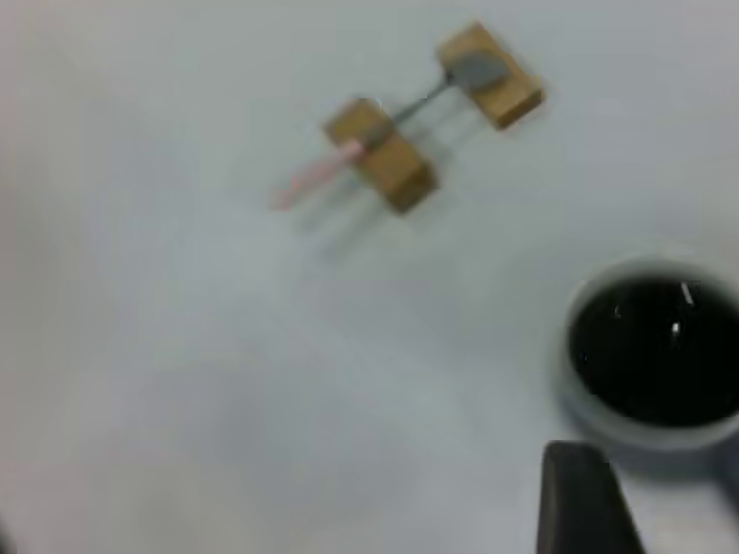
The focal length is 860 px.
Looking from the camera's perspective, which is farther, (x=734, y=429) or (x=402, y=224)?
(x=402, y=224)

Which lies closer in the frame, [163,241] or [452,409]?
[452,409]

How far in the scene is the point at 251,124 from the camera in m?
0.463

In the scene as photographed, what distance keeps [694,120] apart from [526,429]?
16.6 cm

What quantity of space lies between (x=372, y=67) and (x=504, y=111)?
0.081m

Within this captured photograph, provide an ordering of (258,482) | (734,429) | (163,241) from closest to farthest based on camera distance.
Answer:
(734,429)
(258,482)
(163,241)

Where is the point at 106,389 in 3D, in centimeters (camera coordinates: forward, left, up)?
(42.5, 12.8, -5.5)

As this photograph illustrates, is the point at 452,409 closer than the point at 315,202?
Yes

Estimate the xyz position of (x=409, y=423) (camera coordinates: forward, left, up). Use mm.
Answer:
(382, -18, -65)

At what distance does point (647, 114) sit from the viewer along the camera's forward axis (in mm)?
412

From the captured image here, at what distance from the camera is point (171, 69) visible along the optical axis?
0.490 metres

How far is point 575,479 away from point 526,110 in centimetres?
33.5

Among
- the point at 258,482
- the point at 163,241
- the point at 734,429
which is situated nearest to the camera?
the point at 734,429

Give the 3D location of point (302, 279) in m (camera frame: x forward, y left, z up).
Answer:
(0.421, 0.033, -0.001)

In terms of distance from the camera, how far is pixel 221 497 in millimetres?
391

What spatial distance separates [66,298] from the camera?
450 millimetres

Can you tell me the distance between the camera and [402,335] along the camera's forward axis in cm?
39.6

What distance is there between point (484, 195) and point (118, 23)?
0.822ft

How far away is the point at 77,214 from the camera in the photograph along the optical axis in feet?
1.534

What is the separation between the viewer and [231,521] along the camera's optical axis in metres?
0.386

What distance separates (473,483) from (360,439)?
53 millimetres

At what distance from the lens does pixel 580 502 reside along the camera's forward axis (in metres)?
0.103

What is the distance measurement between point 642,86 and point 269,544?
275 mm
